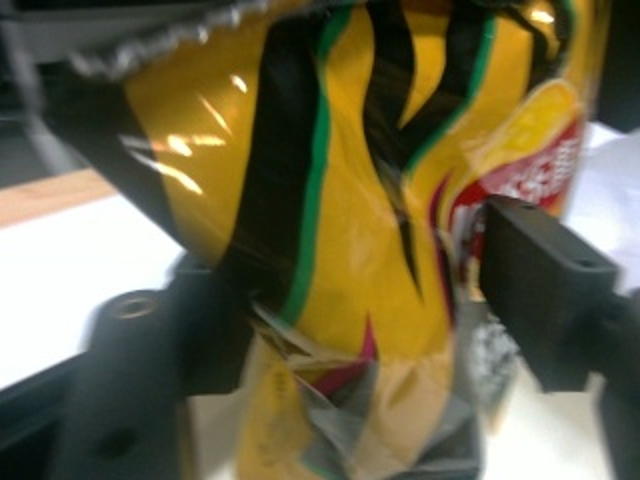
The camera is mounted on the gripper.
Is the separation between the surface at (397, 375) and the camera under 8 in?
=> Yep.
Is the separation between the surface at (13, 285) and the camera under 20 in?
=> Yep.
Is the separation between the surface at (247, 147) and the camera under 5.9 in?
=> Yep.
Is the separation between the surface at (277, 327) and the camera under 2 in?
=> Nope.
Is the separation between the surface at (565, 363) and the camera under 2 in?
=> Nope.
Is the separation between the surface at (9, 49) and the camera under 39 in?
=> Nope.
